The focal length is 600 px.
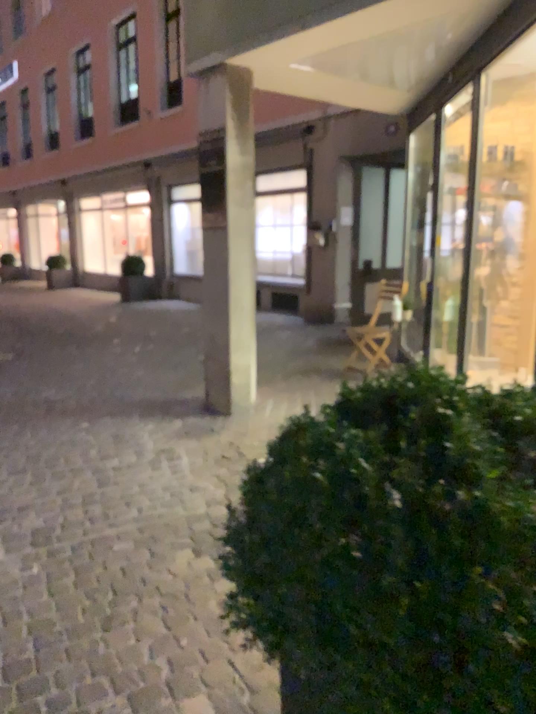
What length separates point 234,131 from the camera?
4.07m

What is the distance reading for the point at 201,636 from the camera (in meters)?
1.95

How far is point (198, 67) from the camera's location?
4.20m

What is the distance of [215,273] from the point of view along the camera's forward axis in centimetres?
430

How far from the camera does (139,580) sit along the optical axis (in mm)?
2295

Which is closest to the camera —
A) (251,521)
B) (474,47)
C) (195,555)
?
(251,521)

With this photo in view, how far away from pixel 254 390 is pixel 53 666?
2.96 meters

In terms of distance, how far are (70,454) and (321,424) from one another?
2.81 m

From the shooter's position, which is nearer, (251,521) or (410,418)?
(410,418)

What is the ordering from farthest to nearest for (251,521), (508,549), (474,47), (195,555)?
(474,47) → (195,555) → (251,521) → (508,549)

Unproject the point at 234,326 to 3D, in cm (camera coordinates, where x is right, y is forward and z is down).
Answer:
(-23, 429, -16)

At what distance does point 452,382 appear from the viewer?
1.24 metres

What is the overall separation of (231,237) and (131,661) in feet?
9.59

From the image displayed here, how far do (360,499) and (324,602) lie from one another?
6.9 inches

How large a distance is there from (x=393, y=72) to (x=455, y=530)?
3.99 metres

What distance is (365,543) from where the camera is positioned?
3.12ft

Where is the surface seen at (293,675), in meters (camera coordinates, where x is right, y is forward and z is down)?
(0.05, 1.03, 0.56)

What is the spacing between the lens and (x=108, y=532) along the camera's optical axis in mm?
2672

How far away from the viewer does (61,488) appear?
317cm

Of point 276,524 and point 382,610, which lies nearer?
point 382,610

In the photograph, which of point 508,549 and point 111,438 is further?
point 111,438

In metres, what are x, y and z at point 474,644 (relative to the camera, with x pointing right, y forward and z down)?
(0.29, 0.84, 0.41)

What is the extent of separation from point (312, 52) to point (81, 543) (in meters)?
3.08
